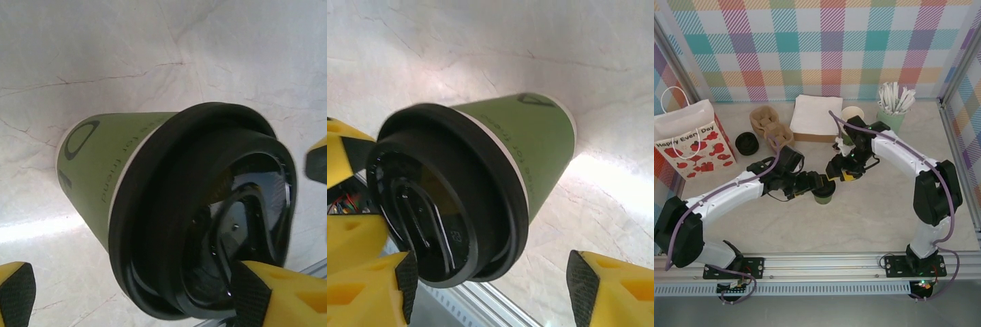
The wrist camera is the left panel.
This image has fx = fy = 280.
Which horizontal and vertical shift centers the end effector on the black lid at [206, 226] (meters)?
Correction is 0.024 metres to the right and 0.015 metres up.
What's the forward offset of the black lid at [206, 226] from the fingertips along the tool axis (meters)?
Still 0.006 metres.
